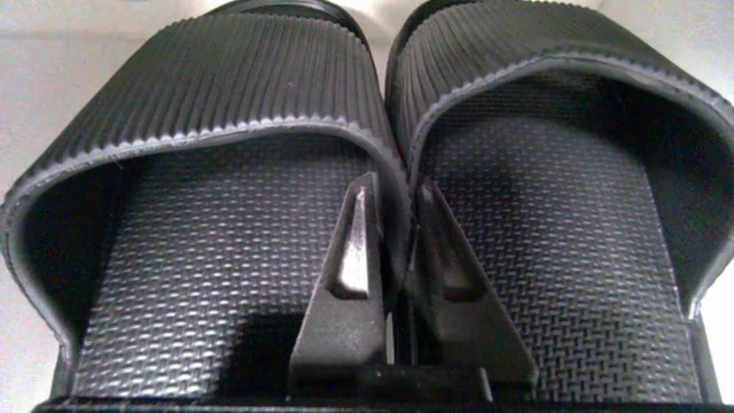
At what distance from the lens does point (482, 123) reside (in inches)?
6.34
